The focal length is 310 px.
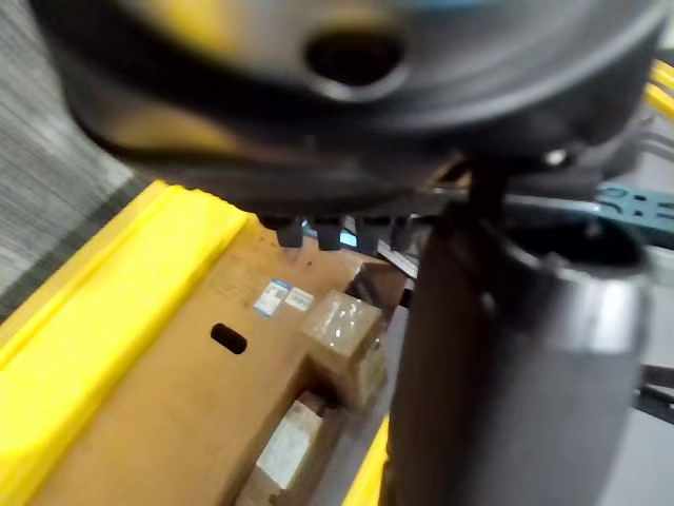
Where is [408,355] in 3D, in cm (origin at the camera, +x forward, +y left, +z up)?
(7.6, -1.4, -2.1)

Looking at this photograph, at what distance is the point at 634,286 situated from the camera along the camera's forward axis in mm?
41

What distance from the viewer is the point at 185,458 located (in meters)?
0.42

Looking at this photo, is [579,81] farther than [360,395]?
No

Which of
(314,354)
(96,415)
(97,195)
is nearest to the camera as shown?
(314,354)

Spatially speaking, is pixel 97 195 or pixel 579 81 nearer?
pixel 579 81

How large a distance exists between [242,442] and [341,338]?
18.9 cm

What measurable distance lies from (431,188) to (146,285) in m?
0.55

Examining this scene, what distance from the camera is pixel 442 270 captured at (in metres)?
0.06

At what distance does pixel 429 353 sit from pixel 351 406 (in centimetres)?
40.6

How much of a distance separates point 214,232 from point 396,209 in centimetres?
53.5

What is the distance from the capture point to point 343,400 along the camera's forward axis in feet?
1.42

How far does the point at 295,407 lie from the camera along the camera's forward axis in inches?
16.52

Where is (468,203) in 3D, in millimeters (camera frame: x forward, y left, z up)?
(67, -25, 14)

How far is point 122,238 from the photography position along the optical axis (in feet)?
1.44

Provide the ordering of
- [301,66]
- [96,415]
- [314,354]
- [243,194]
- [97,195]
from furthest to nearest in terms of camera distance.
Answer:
[97,195], [96,415], [314,354], [243,194], [301,66]

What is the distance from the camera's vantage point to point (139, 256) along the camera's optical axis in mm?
471

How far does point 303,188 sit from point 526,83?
0.123 feet

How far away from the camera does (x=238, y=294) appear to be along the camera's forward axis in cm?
52.2

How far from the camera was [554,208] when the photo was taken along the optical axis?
0.06 meters

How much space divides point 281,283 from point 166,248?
7.40 inches

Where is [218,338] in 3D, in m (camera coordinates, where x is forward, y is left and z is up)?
(0.488, 0.204, -0.106)

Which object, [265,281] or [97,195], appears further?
[97,195]
